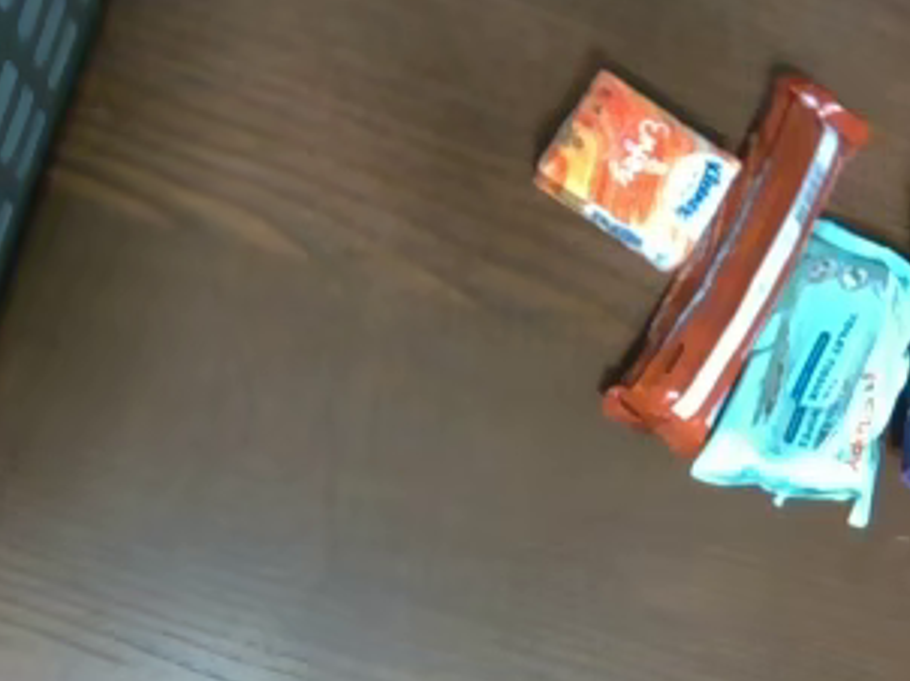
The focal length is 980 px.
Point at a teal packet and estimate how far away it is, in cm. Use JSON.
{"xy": [818, 390], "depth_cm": 41.2}
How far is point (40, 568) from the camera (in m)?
0.401
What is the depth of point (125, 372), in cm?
41.0
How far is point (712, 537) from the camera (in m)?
0.438
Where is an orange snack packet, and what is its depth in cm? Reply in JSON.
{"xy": [670, 393], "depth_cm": 41.4}
